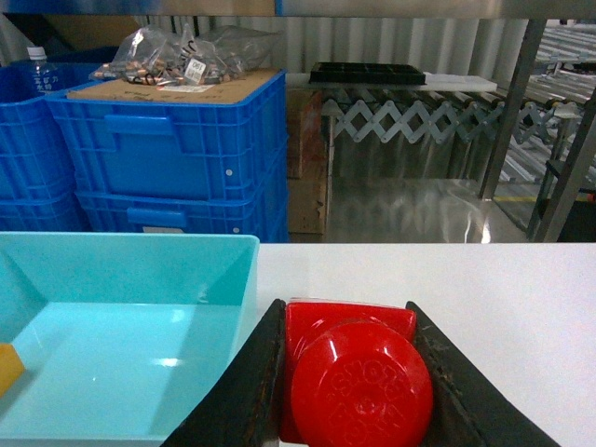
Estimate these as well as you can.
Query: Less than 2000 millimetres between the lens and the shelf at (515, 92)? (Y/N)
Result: Y
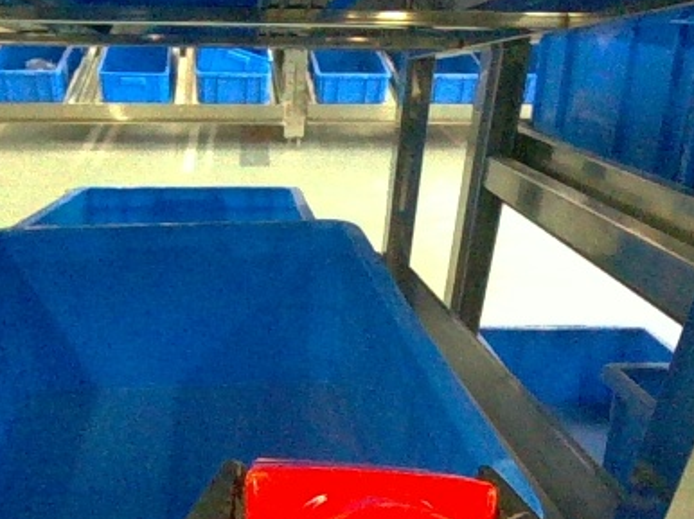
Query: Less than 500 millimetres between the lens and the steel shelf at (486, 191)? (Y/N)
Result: N
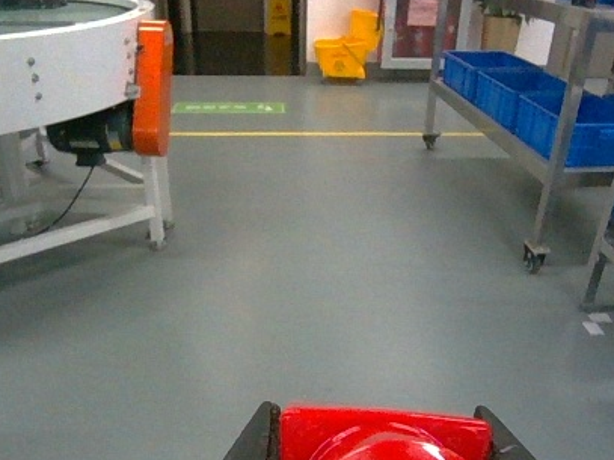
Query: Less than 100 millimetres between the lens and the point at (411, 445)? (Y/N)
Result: Y
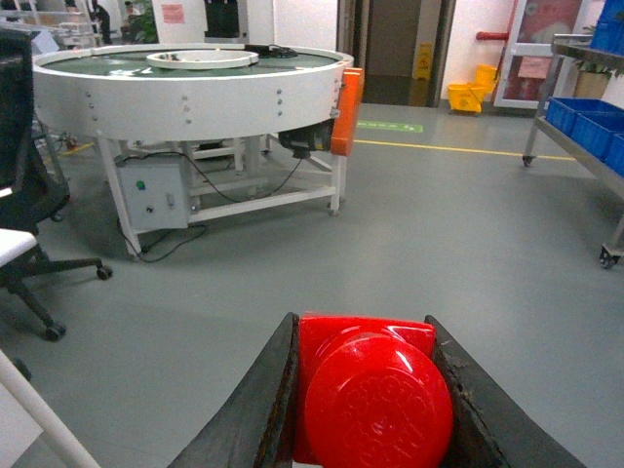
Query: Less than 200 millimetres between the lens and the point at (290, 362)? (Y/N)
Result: Y
